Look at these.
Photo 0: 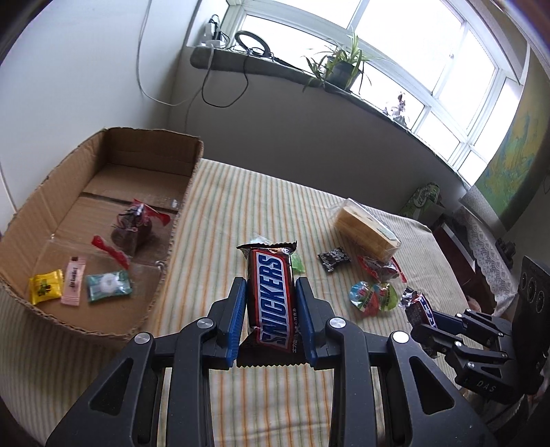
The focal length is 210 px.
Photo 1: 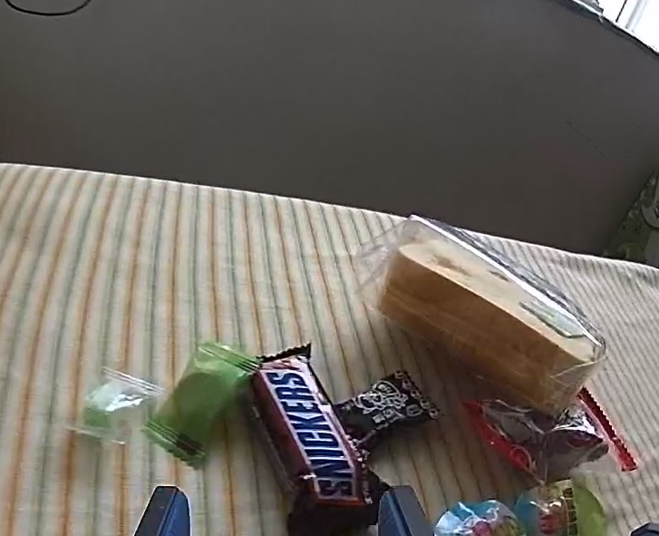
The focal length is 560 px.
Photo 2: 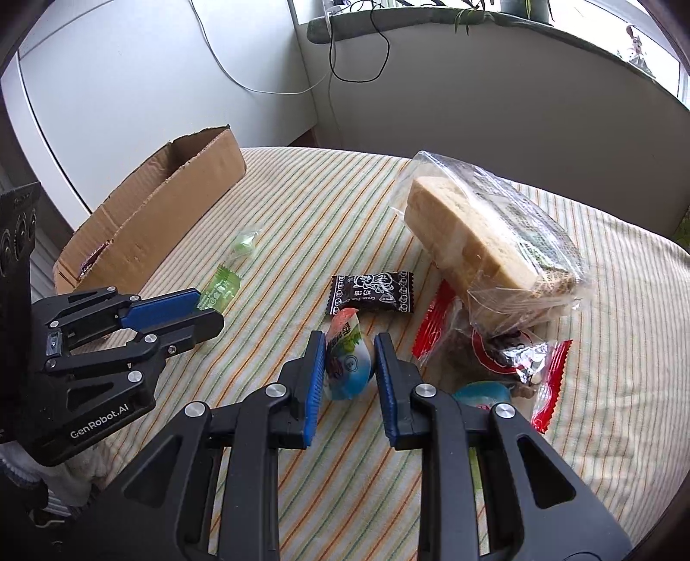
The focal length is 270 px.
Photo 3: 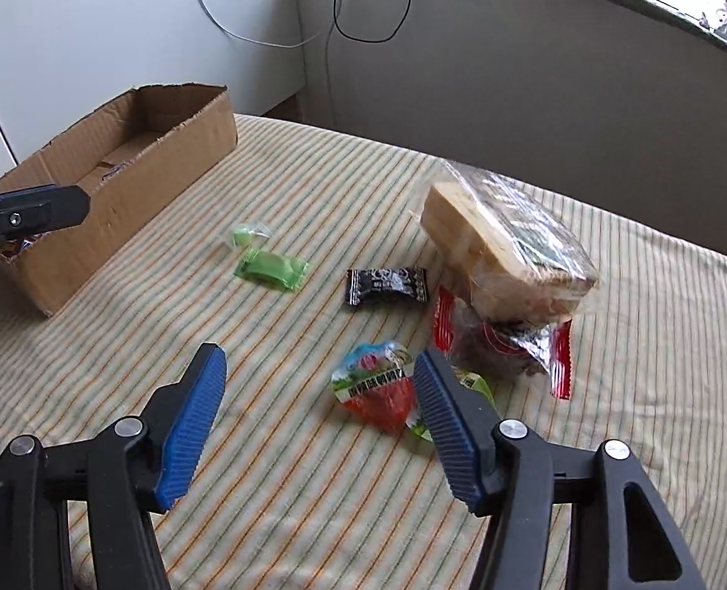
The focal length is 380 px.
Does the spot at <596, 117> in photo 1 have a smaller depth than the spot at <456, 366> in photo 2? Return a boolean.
false
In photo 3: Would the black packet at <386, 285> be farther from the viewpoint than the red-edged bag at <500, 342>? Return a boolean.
true
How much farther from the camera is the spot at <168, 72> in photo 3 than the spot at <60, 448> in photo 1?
10.6 inches
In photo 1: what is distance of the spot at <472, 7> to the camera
26.0 inches
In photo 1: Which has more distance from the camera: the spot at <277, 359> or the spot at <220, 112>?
the spot at <220, 112>
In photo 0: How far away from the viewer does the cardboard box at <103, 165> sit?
9.4 inches
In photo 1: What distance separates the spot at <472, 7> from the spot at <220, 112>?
14.0 inches
